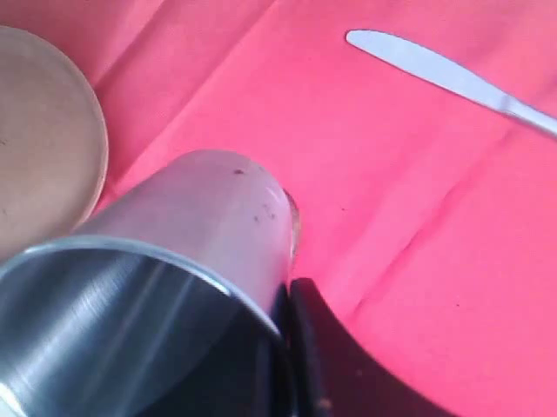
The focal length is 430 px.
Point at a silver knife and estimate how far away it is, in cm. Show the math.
Position in the image: (436, 73)
Edges: (449, 91), (460, 65)
Span in pixels = sqrt((460 - 449)^2 + (91 - 65)^2) = 28 px
Actual span ≈ 1.6 cm
Distance = focal length * actual span / span in pixels = 430 * 1.6 / 28 = 24.6 cm
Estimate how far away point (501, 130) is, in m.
0.252
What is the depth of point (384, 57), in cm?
25.7
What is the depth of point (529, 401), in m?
0.248
